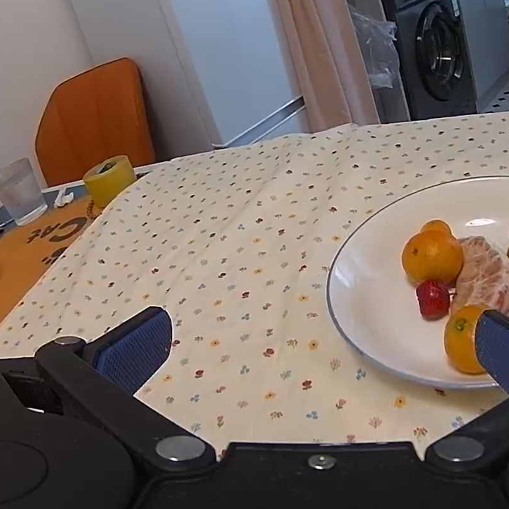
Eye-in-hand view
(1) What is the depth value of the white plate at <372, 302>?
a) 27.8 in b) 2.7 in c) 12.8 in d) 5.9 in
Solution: c
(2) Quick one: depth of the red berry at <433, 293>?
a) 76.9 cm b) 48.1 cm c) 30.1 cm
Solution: c
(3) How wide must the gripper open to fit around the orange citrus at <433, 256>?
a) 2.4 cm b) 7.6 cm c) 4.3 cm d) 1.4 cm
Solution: c
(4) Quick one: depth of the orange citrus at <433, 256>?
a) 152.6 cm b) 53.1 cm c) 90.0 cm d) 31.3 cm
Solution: d
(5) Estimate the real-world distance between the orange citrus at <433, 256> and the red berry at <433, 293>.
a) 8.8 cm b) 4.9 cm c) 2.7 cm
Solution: c
